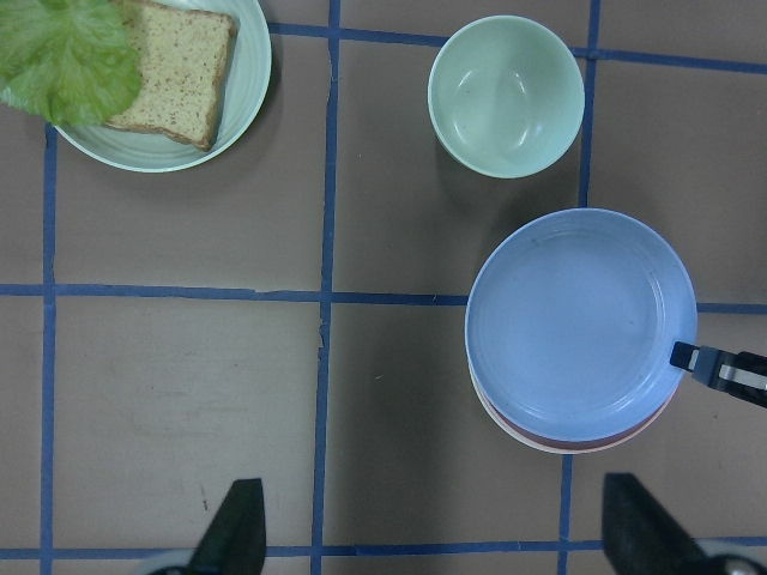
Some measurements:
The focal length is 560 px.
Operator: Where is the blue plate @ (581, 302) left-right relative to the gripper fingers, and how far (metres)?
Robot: Around 0.171 m right.
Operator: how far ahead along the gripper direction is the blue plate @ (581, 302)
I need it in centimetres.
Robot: 37.4 cm forward.
